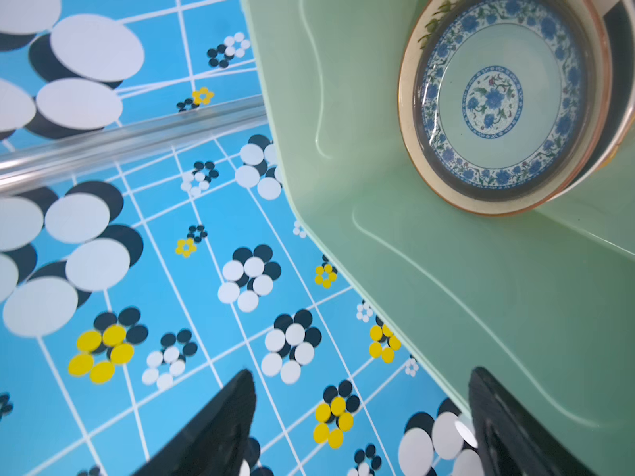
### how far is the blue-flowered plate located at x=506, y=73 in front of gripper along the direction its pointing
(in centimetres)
I'd say 17.2 centimetres.

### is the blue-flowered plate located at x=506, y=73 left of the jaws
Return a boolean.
false

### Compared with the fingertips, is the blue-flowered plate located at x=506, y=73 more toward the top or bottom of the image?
The blue-flowered plate located at x=506, y=73 is nearer the top of the image than the fingertips.

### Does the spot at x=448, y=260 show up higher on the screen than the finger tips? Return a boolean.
True.

